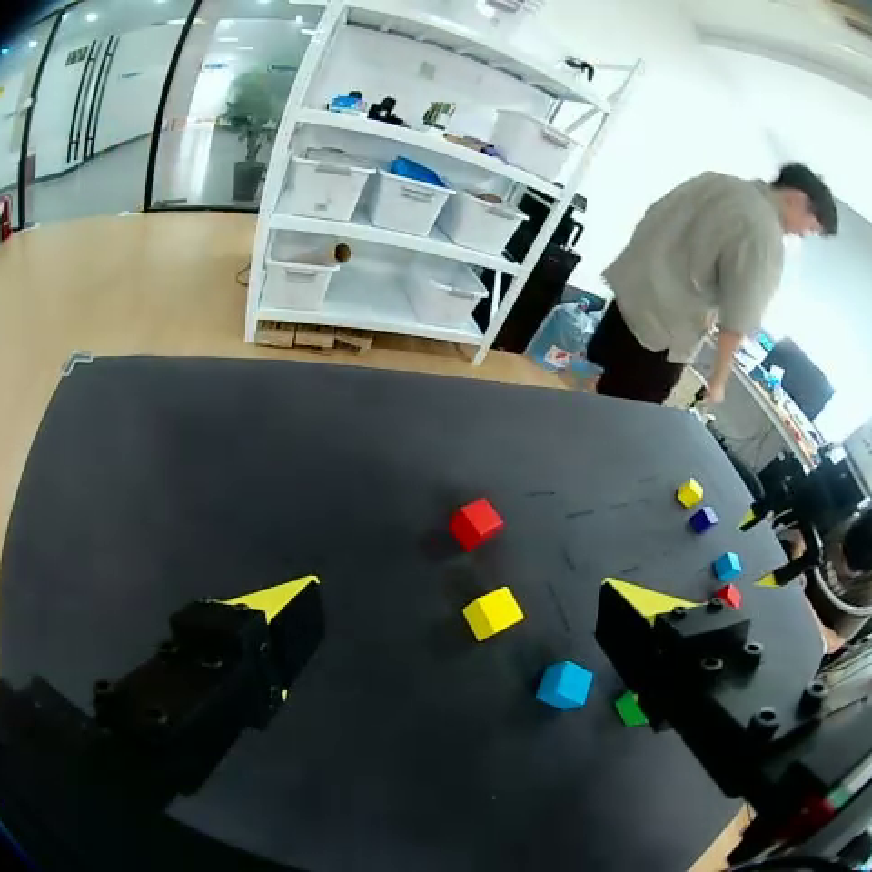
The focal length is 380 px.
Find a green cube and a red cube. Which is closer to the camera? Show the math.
Green cube: pixel (629, 709), depth ≈ 25.6 cm
Red cube: pixel (475, 522), depth ≈ 31.8 cm
Comparison: 25.6 < 31.8
Closer to the camera: green cube
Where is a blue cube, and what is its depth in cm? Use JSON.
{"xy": [564, 685], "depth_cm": 24.2}
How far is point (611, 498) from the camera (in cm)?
46.2
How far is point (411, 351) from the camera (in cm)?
180.0
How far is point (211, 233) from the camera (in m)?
1.882
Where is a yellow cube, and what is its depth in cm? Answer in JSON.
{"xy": [491, 613], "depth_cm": 26.6}
